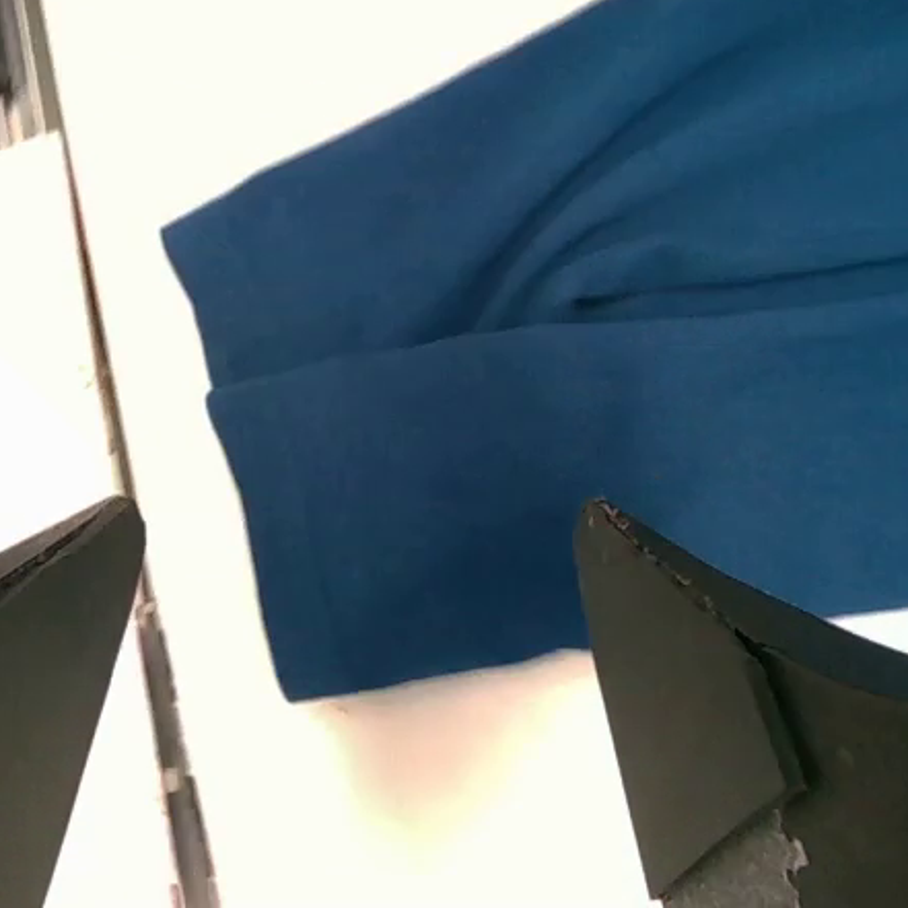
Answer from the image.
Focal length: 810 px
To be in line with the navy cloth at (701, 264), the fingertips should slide 4 in to the right.
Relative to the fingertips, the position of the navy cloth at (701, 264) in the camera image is higher.
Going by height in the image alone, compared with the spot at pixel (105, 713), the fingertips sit higher.
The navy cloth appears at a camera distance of 9 in.
